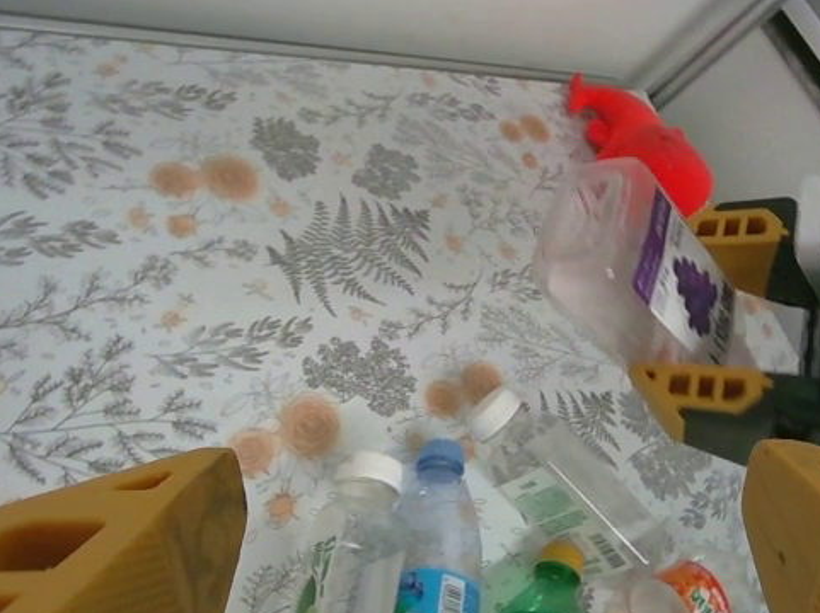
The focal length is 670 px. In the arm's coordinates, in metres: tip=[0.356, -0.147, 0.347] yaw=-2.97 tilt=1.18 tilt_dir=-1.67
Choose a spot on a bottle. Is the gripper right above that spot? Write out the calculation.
Bottle: pixel (633, 263)
Going straight down, the gripper lands: below the picture
Error right in the picture ≈ 0.117 m
Error up in the picture ≈ 0.125 m
Picture right, in the arm's axes = (cos(yaw), sin(yaw)) = (cos(-2.97), sin(-2.97)) = (-0.985, -0.171)
Picture up, in the arm's axes = (-sin(yaw), cos(yaw)) = (0.171, -0.985)
Move = error right × picture right + error up × picture up = 0.117 × (-0.985, -0.171) + 0.125 × (0.171, -0.985) = (-0.094, -0.143) m
New position = tip + move = (0.356, -0.147) + (-0.094, -0.143) = (0.262, -0.290) m
Length of the move = √((-0.094)² + (-0.143)²) = 0.171 m
Lined up (within 0.02 m)? 0.171 ≥ 0.02, so no
